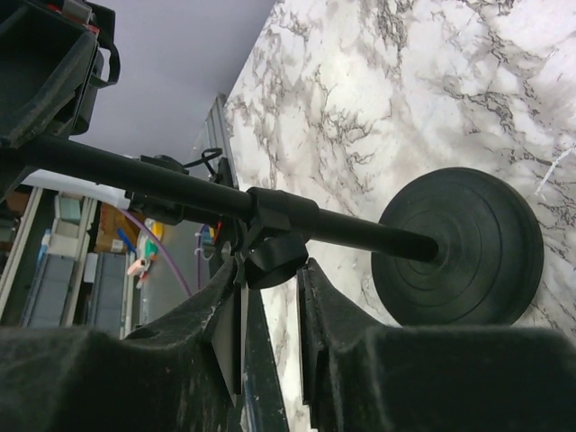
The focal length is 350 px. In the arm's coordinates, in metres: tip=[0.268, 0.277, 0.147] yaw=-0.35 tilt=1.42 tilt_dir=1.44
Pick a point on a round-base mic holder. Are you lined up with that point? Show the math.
Round-base mic holder: pixel (481, 279)
Going straight down, the gripper lands at: (439, 296)
Offset right in the picture: about 0.026 m
Offset up in the picture: about 0.004 m
Picture right, in the arm's axes = (cos(yaw), sin(yaw)) = (cos(-0.35), sin(-0.35)) = (0.939, -0.343)
Picture up, in the arm's axes = (-sin(yaw), cos(yaw)) = (0.343, 0.939)
Move = offset right * picture right + offset up * picture up = 0.026 * (0.939, -0.343) + 0.004 * (0.343, 0.939) = (0.026, -0.005) m
Goal = tip + move = (0.268, 0.277) + (0.026, -0.005) = (0.294, 0.272) m
Distance to move = sqrt(0.026^2 + (-0.005)^2) = 0.026 m
Lined up (within 0.02 m)? 0.026 >= 0.02, so no
